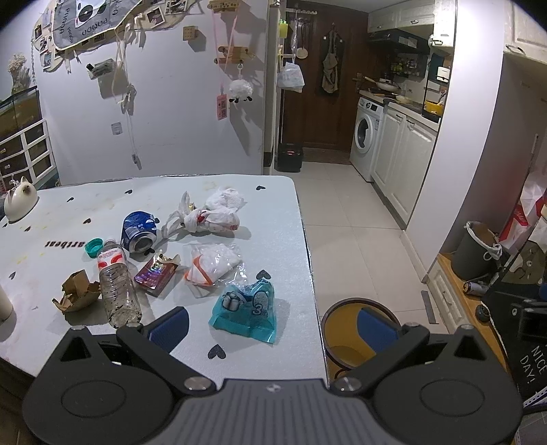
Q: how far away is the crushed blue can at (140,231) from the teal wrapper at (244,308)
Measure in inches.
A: 10.9
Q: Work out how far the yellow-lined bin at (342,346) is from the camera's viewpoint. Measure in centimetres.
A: 84.0
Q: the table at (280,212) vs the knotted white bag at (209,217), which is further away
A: table
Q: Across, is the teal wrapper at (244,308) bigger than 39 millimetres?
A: yes
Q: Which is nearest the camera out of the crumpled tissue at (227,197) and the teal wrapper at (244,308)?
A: teal wrapper
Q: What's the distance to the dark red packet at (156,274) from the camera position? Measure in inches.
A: 16.8
